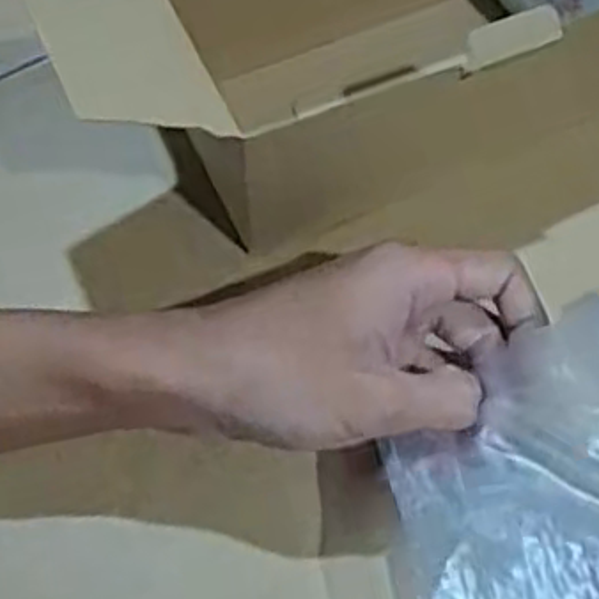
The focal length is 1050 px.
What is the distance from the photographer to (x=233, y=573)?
0.400m

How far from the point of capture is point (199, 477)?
0.412 meters

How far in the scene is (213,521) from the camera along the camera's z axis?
1.336ft

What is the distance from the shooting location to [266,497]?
40.9cm

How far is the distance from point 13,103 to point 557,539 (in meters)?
0.293

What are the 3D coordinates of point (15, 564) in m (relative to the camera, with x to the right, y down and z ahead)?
(-0.100, 0.093, 0.400)

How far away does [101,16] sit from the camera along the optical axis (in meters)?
0.357

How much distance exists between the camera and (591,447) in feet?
1.156

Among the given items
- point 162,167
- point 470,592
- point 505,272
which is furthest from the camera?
point 162,167

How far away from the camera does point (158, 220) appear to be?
44.8 centimetres

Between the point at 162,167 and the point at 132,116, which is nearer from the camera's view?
the point at 132,116

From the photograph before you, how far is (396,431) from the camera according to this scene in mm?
360

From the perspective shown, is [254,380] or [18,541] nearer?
[254,380]

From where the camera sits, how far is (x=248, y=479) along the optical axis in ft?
1.350

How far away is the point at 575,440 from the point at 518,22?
0.498ft

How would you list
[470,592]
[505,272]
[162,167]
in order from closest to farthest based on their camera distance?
[470,592] → [505,272] → [162,167]

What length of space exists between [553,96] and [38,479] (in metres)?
0.276

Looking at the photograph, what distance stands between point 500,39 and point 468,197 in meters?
0.109

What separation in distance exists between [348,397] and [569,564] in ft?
0.289

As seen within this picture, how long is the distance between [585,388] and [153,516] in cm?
16.6

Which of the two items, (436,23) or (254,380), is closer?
(254,380)

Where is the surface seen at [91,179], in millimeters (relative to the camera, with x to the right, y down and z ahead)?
(-90, -53, 465)

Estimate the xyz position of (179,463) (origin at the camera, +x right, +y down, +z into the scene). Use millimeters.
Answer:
(-44, 61, 413)
